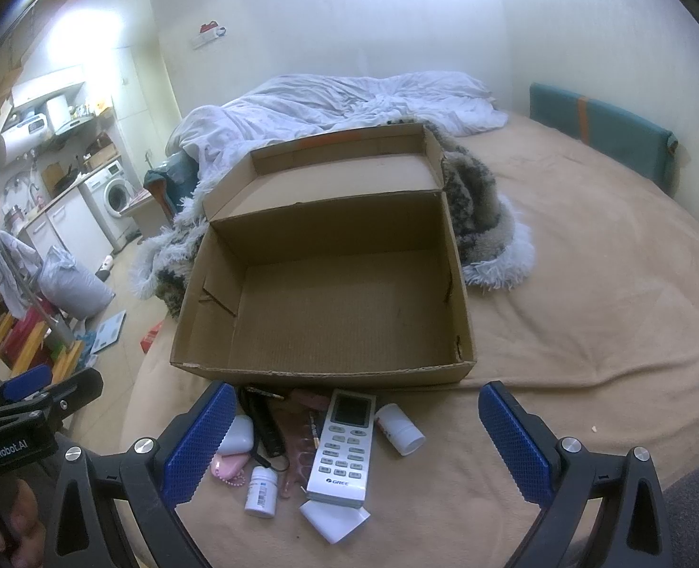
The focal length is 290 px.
Compare the depth of the white remote near (344, 446) and the white duvet near (341, 105); which is closer to the camera? The white remote.
Given 32 cm, is the small pill bottle near (262, 492) nearer the camera than that? Yes or no? Yes.
please estimate depth for the point at (279, 74)
In cm, please. About 136.3 cm.
Guess how far the white card near (334, 520) is from the lens. In cm, please. About 16.8 cm.
